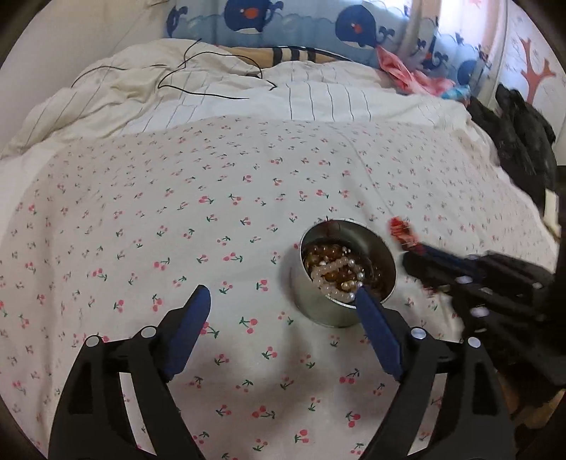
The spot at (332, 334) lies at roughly 17.7 centimetres from the camera.
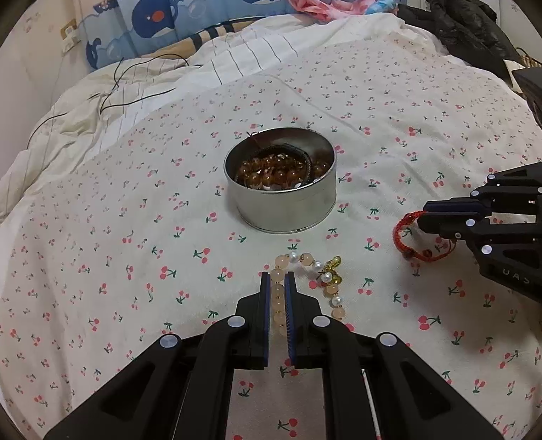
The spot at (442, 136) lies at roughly 19.5 centimetres from the camera.
